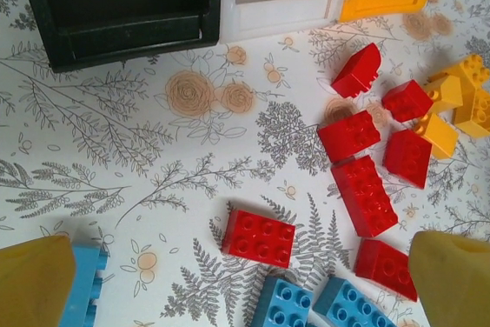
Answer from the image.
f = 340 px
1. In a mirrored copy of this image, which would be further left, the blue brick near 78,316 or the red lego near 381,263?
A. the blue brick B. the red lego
B
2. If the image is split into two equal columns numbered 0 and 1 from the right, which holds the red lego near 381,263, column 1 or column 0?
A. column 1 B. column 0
B
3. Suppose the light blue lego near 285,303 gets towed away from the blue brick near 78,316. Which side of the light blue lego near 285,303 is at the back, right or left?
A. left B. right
A
